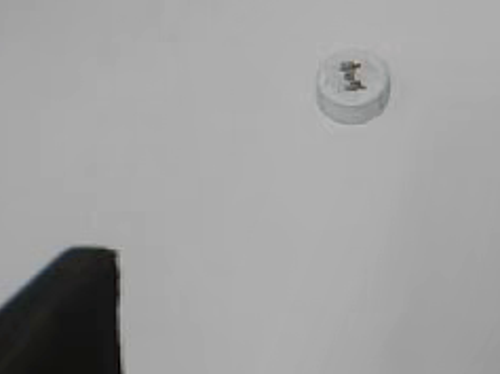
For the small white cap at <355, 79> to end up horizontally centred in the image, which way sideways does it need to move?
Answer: Left
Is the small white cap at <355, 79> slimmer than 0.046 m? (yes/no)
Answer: Yes
